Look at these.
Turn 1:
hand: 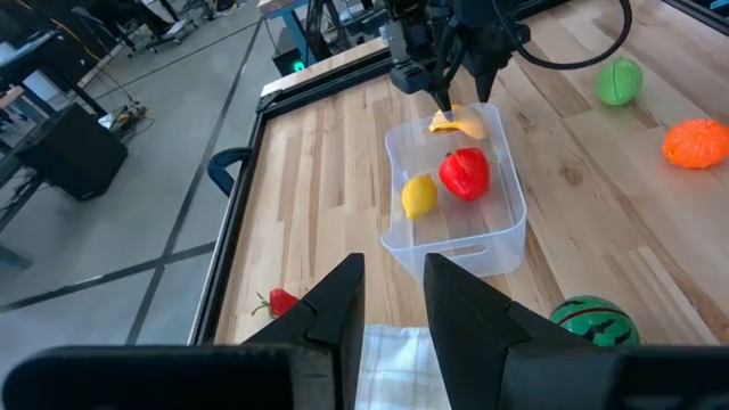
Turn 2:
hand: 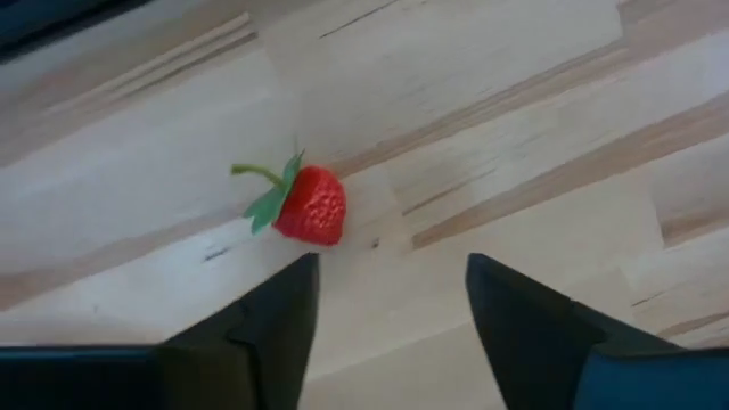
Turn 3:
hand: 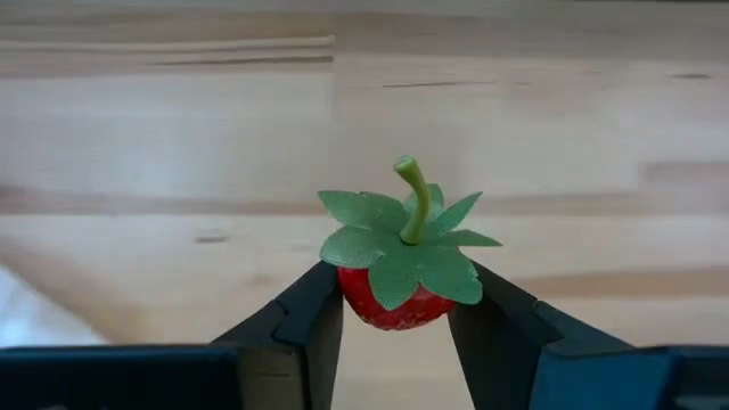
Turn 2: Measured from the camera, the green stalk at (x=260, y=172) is 0.147 m away.
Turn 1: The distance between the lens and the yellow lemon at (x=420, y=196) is 0.467 m.
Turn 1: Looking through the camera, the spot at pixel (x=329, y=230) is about 0.533 m away.
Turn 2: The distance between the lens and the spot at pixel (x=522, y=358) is 0.078 m.
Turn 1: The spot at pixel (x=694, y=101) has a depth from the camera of 0.429 m.
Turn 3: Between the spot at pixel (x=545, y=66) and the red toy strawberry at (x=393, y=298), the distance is 0.143 m.
